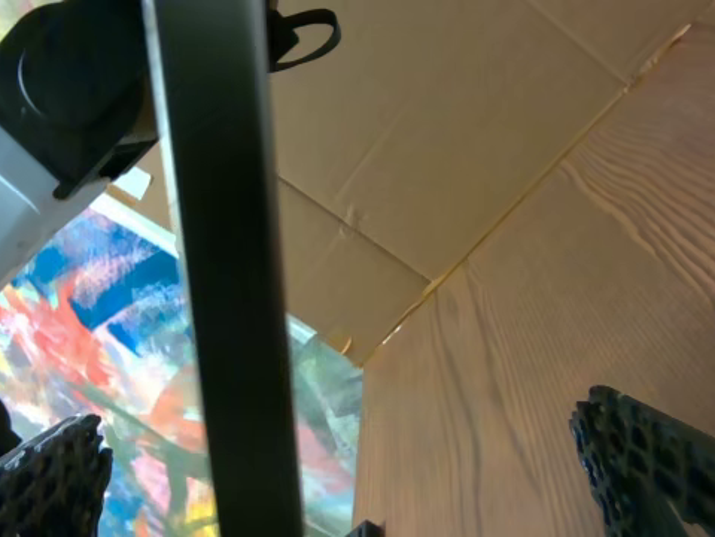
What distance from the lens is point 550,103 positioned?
2.150ft

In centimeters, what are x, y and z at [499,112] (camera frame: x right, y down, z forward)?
(19.1, -21.1, 66.7)

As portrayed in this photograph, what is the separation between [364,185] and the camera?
0.732 meters

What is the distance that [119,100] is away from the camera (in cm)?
19.0

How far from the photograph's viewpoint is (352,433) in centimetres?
97.4

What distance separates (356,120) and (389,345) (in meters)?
0.368

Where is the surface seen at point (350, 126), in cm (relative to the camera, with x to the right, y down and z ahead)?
(-1.1, -20.4, 69.5)

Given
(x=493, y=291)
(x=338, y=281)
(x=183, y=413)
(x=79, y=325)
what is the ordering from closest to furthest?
1. (x=493, y=291)
2. (x=338, y=281)
3. (x=79, y=325)
4. (x=183, y=413)

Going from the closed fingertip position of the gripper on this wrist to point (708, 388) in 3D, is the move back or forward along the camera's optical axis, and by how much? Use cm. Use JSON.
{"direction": "forward", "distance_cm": 22.9}

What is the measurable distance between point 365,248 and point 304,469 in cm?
54.6

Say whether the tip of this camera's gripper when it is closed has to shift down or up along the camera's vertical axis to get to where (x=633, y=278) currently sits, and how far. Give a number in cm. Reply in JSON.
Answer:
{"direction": "up", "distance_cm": 2.6}

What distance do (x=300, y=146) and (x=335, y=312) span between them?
11.33 inches

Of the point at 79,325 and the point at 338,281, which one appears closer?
the point at 338,281

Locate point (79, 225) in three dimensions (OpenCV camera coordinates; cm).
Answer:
(-49.2, -7.5, 81.8)

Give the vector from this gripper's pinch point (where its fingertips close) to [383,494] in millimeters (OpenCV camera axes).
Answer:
(37, 231, 477)

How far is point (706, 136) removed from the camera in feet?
1.513

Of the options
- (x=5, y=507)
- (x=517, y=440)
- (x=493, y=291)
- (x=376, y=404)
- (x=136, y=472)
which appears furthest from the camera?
(x=136, y=472)

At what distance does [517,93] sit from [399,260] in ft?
0.956

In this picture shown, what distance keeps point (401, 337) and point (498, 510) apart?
0.397 metres

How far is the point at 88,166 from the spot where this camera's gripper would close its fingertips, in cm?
17.6

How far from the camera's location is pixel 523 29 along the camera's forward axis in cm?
62.0

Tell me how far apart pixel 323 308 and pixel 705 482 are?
2.549 feet

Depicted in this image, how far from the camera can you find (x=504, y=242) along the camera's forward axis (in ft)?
2.243

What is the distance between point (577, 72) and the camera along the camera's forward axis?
636 millimetres

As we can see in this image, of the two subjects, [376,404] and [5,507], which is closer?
[5,507]

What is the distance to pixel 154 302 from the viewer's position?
87.2cm

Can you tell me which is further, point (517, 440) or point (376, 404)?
point (376, 404)
